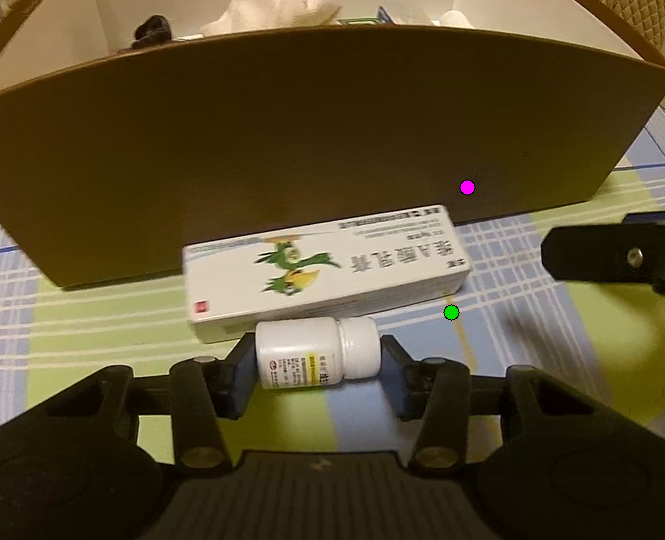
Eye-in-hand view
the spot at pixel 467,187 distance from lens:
18.6cm
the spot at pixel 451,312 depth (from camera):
19.2cm
